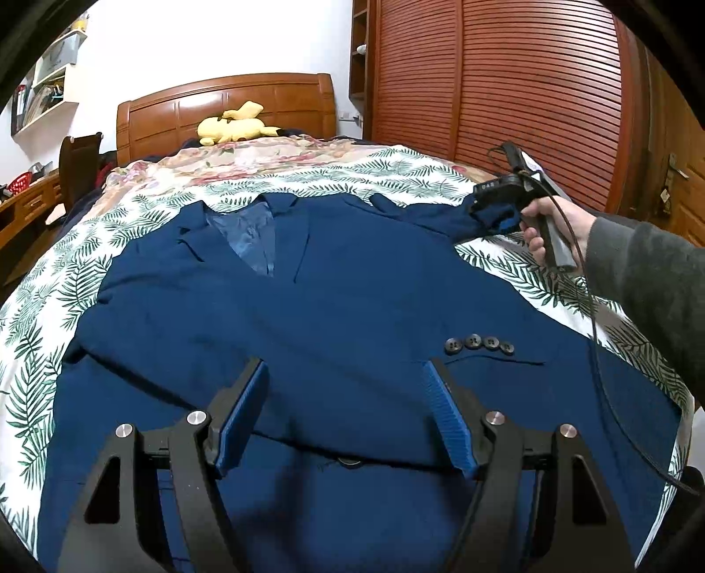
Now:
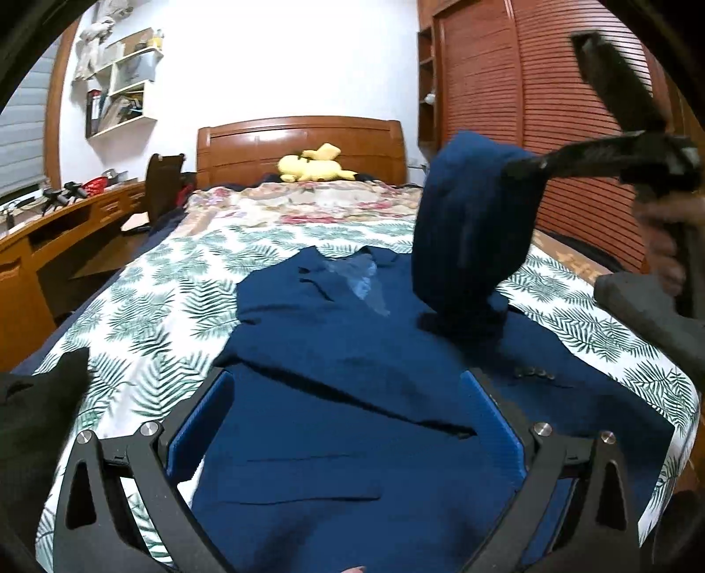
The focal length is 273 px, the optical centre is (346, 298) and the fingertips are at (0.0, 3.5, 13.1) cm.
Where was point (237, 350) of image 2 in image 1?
[81, 339]
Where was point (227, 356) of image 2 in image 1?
[75, 348]
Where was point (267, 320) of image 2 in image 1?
[119, 296]
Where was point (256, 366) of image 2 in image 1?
[98, 356]
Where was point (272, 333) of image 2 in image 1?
[120, 312]
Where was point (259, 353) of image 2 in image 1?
[99, 340]
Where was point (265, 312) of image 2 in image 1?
[120, 286]
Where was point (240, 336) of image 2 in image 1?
[87, 320]
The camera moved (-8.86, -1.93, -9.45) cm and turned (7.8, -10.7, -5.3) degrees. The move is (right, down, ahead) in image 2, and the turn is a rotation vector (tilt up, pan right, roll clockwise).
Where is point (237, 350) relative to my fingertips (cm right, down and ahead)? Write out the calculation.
Same point in image 1: (81, 339)
Lens distortion: too large to triangulate
Estimated depth: about 29.2 cm
Right of the camera: about -12.6 cm
Down from the camera: about 5.9 cm
From the fingertips = (right, down, depth) - fingertips = (-12.6, 5.9, 29.2) - (0.0, 3.5, 13.1) = (-12.6, 2.4, 16.1) cm
Would the fingertips close on that exact spot? no
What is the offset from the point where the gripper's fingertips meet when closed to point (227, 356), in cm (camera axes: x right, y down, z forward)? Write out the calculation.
Same point in image 1: (75, 348)
Lens distortion: too large to triangulate
Estimated depth: about 28.8 cm
Right of the camera: about -13.7 cm
Down from the camera: about 6.6 cm
From the fingertips = (right, down, depth) - fingertips = (-13.7, 6.6, 28.8) - (0.0, 3.5, 13.1) = (-13.7, 3.1, 15.7) cm
Would the fingertips close on that exact spot? no
